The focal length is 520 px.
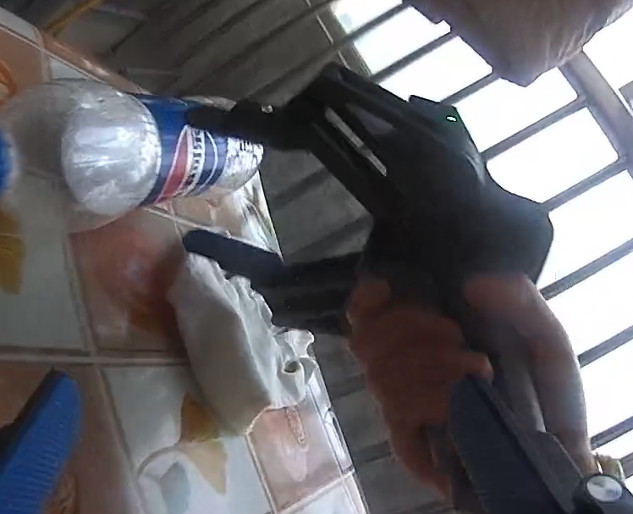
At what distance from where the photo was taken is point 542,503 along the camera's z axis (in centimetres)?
7.4

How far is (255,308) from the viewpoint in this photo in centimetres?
35.4

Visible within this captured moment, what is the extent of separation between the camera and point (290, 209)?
1.204m

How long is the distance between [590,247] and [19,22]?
0.964m

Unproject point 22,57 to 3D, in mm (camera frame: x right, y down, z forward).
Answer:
(-170, -118, 253)

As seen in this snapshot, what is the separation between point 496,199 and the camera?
21.1 centimetres

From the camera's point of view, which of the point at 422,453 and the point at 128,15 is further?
the point at 128,15

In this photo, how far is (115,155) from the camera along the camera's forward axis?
0.623 feet

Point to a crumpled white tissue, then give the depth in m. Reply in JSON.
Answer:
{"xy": [228, 353], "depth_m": 0.271}

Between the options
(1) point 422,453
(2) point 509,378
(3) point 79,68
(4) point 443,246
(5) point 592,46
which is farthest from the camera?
(5) point 592,46

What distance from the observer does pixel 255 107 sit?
216 mm

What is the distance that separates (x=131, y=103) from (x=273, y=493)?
22.1 centimetres

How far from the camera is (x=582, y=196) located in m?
0.924

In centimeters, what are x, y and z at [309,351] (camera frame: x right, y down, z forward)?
(-0.5, 7.5, 40.6)

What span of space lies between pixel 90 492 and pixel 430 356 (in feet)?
0.464

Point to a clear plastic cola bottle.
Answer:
[123, 158]

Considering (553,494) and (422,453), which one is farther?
(422,453)

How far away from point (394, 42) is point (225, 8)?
56.9cm

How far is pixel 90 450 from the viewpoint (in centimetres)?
18.5
